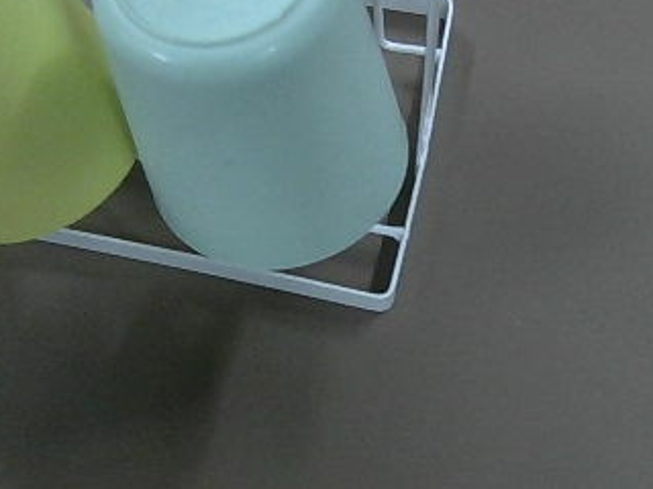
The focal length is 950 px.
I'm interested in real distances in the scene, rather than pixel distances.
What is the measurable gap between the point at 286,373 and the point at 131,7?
0.17 metres

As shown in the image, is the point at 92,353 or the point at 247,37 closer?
the point at 247,37

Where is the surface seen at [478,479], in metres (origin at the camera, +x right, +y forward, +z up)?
(0.052, 0.322, -0.081)

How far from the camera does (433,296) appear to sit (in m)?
0.35

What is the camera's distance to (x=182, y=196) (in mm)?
248

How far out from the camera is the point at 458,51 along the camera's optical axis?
1.269ft

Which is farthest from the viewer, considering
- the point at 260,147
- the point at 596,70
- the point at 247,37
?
the point at 596,70

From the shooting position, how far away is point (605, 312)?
34.3 centimetres

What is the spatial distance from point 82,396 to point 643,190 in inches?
8.75

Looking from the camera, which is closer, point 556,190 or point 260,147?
point 260,147

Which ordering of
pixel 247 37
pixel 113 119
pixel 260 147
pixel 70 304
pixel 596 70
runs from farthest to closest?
pixel 596 70 → pixel 70 304 → pixel 113 119 → pixel 260 147 → pixel 247 37

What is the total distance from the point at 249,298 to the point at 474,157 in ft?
0.34

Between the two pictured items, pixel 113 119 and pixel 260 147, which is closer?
pixel 260 147

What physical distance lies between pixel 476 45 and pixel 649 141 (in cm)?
8.0

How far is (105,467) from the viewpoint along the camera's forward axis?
33.0cm

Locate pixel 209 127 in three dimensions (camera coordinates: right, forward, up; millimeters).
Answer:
(-26, 214, 26)

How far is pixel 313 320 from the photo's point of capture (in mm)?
346

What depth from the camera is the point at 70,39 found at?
24.8 centimetres

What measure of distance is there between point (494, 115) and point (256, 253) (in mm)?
153

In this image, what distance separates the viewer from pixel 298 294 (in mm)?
350

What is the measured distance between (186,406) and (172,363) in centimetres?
1.7

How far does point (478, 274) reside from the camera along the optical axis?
35.0 cm

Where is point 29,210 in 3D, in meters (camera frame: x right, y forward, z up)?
(-0.081, 0.265, 0.009)
